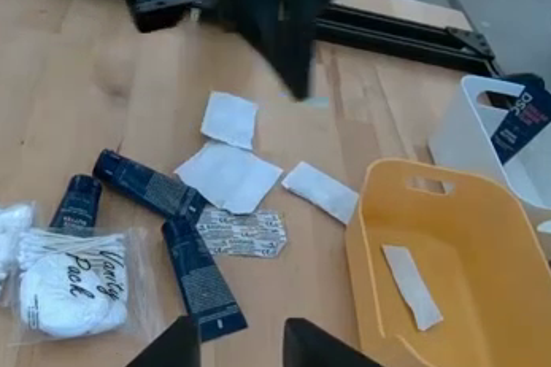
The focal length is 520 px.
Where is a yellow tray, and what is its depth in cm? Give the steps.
Pixel: (499, 358)
Endpoints: (356, 305), (545, 260)
Apparent size = sqrt((545 - 356)**2 + (305 - 260)**2) = 194 px
Actual size ~ 15.5 cm
Distance from the camera = focal length * actual size / apparent size = 520 * 15.5 / 194 = 41.5 cm
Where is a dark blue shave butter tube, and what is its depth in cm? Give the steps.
Pixel: (210, 302)
Endpoints: (171, 219), (225, 334)
Apparent size = sqrt((225 - 171)**2 + (334 - 219)**2) = 127 px
Actual size ~ 10.3 cm
Distance from the camera = focal length * actual size / apparent size = 520 * 10.3 / 127 = 42.2 cm
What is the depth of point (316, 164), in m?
0.545
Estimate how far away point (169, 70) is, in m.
0.591
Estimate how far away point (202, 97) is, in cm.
57.3
